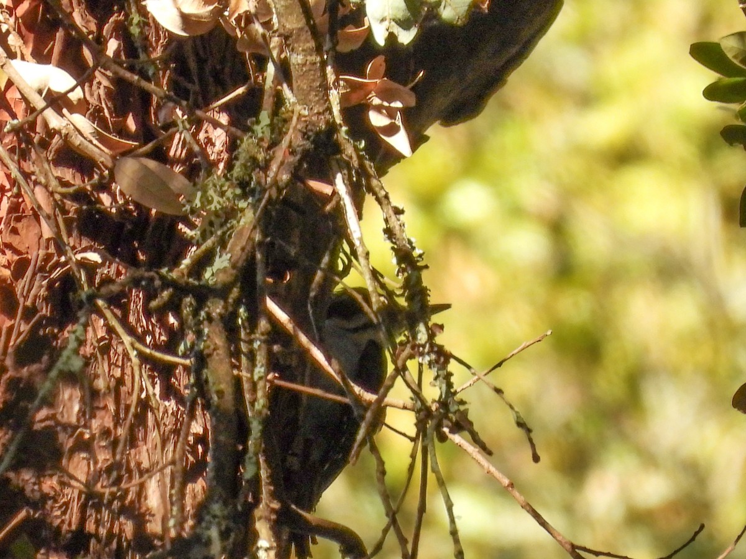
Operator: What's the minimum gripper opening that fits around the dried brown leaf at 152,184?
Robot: 28 mm
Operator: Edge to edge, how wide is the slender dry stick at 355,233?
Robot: 6 mm
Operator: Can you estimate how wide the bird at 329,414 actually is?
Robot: 49 mm
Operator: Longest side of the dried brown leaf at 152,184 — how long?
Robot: 50 mm
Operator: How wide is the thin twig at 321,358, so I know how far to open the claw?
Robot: 7 mm
